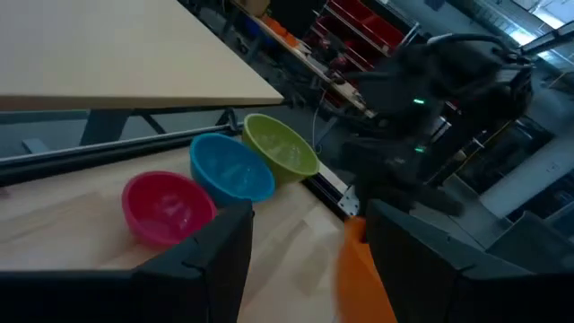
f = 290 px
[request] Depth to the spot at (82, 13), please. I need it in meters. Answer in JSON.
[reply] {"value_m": 0.612}
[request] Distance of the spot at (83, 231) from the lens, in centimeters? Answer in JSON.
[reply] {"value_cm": 32.4}
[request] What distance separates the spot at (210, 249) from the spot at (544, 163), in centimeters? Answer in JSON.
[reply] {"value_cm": 566.1}
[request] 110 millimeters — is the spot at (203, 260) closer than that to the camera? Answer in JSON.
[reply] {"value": true}
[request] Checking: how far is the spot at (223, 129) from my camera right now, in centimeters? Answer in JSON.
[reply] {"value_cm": 65.8}
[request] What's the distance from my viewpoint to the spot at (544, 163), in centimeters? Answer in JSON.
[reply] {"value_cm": 425.6}
